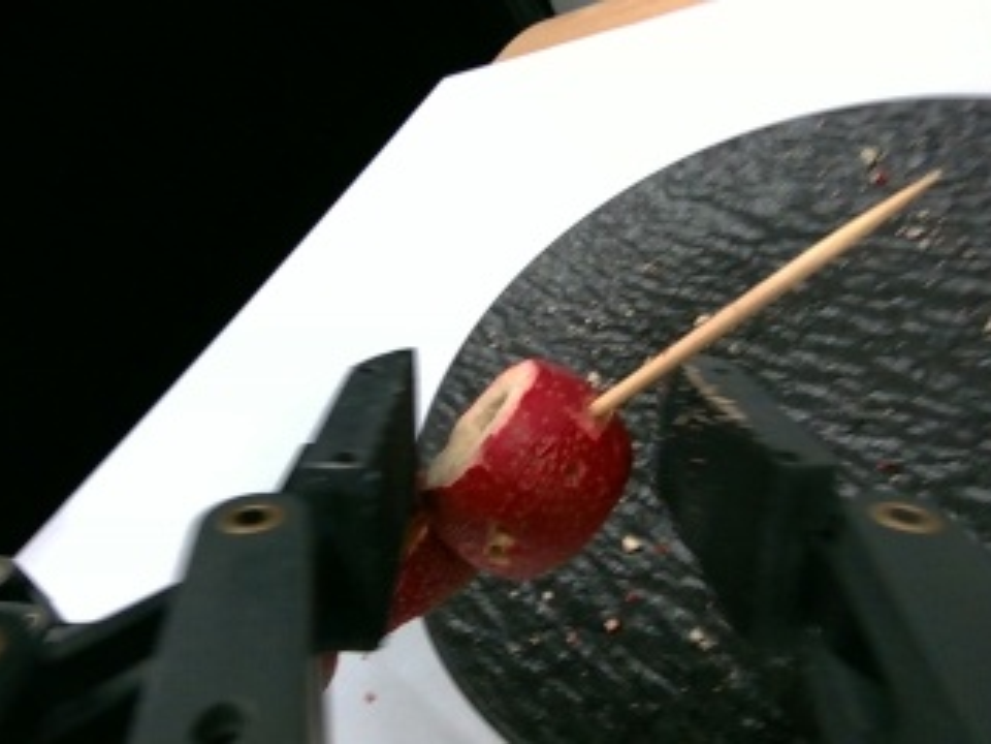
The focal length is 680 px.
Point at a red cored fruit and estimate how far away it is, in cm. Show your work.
Location: (528, 475)
Edge pixels: (458, 553), (588, 407)
Apparent size = sqrt((588 - 458)^2 + (553 - 407)^2) = 195 px
Real size ≈ 2.7 cm
Distance = focal length * real size / apparent size = 680 * 2.7 / 195 = 9.4 cm
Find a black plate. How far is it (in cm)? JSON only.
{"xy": [949, 354], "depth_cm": 15.5}
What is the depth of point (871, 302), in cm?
17.6
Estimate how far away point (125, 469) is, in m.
0.434
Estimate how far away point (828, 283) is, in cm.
18.8
